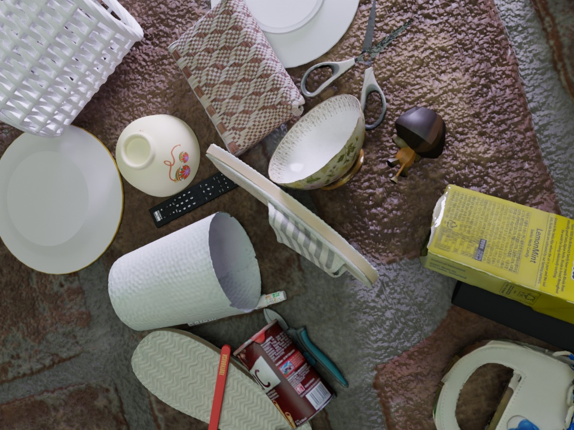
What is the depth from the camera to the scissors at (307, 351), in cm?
73.2
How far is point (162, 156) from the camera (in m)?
0.714
